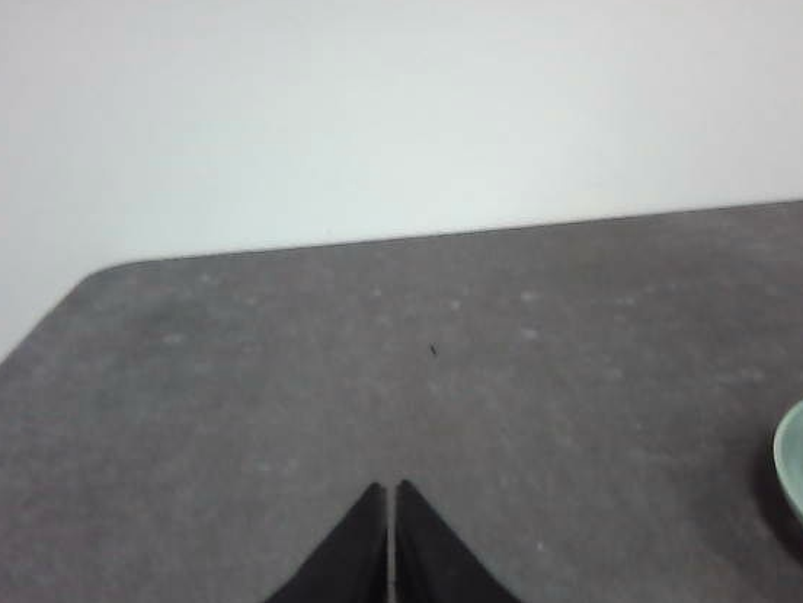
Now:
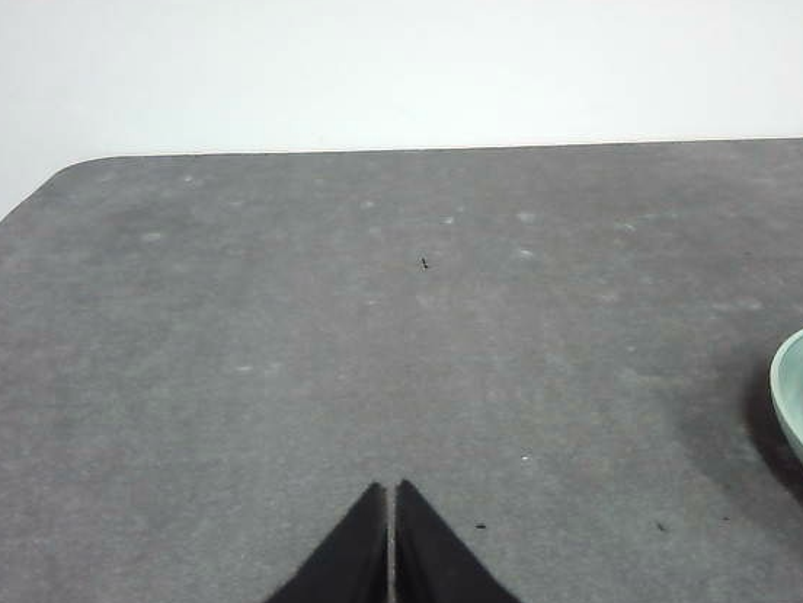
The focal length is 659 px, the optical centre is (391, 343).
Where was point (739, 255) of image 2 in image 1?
[739, 324]
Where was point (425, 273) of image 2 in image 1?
[434, 359]
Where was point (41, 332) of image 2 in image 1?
[70, 442]
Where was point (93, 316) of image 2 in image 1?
[119, 423]
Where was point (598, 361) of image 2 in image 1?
[607, 441]
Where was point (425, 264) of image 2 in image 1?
[434, 350]
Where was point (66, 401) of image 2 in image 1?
[95, 510]
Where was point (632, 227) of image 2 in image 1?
[632, 302]
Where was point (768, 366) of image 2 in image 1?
[772, 438]
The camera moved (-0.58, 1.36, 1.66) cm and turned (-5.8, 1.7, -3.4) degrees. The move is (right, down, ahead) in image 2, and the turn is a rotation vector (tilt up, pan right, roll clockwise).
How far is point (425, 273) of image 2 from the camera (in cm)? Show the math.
Same point in image 1: (434, 359)
Lens distortion: small
Without the rotation = (434, 359) rotated by (5.8, -1.7, 3.4) degrees = (415, 294)
Shift in y = 294 - 273 = 21 px
Pixels from centre = 294 - 343 = -49 px
Depth = (focal length × move down - pixels from centre × move ahead) / shift = (659 × 1.36 - (-49) × 1.66) / 21 = (896.24 - (-81.34)) / 21 = 977.58 / 21 = 46.6 cm
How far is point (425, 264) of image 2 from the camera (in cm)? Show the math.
Same point in image 1: (434, 350)
Lens distortion: small
Without the rotation = (434, 350) rotated by (5.8, -1.7, 3.4) degrees = (416, 285)
Shift in y = 285 - 264 = 21 px
Pixels from centre = 285 - 343 = -58 px
Depth = (focal length × move down - pixels from centre × move ahead) / shift = (659 × 1.36 - (-58) × 1.66) / 21 = (896.24 - (-96.28)) / 21 = 992.52 / 21 = 47.3 cm
